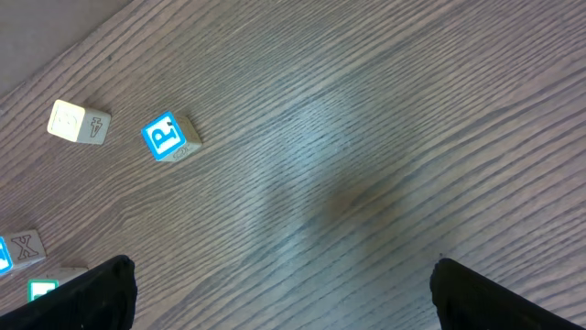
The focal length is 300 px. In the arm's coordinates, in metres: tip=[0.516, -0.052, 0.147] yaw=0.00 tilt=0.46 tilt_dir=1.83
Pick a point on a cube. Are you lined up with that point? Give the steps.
Cube: at (78, 124)
Going straight down, the gripper lands at: (314, 208)
Gap right in the picture ≈ -0.195 m
Gap up in the picture ≈ 0.069 m
Picture right, in the arm's axes = (cos(yaw), sin(yaw)) = (cos(0.00), sin(0.00)) = (1.000, 0.000)
Picture up, in the arm's axes = (-sin(yaw), cos(yaw)) = (0.000, 1.000)
Move = gap right * picture right + gap up * picture up = -0.195 * (1.000, 0.000) + 0.069 * (0.000, 1.000) = (-0.195, 0.069) m
Goal = tip + move = (0.516, -0.052) + (-0.195, 0.069) = (0.321, 0.017) m
Distance to move = sqrt((-0.195)^2 + 0.069^2) = 0.207 m
Lined up (within 0.02 m)? 0.207 >= 0.02, so no
